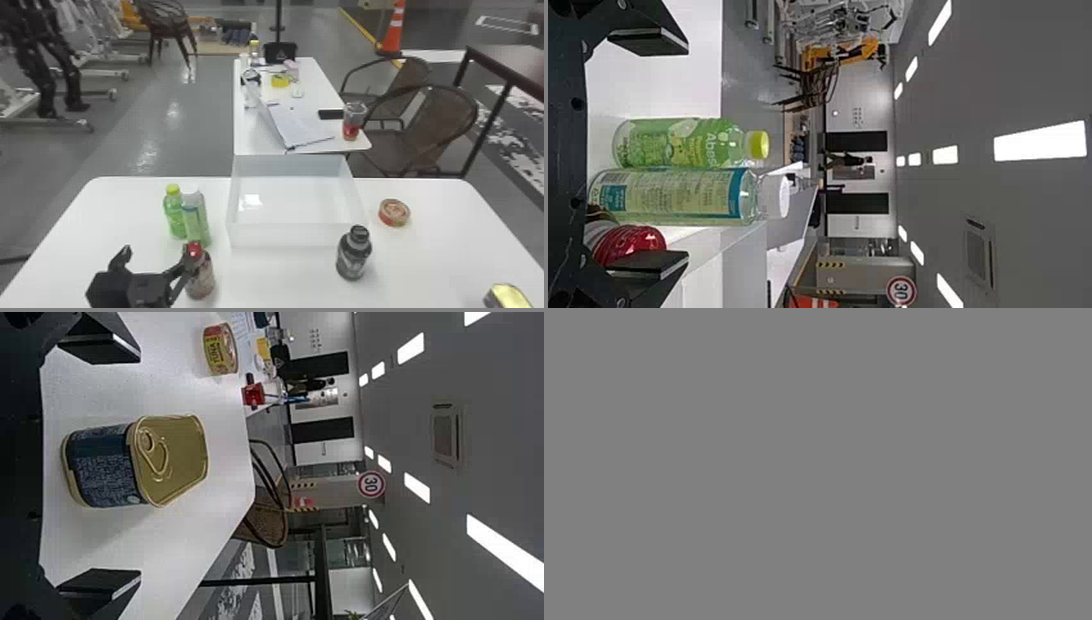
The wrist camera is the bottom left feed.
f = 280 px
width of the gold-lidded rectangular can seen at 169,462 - 4.7 cm
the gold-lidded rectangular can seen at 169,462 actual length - 10.9 cm
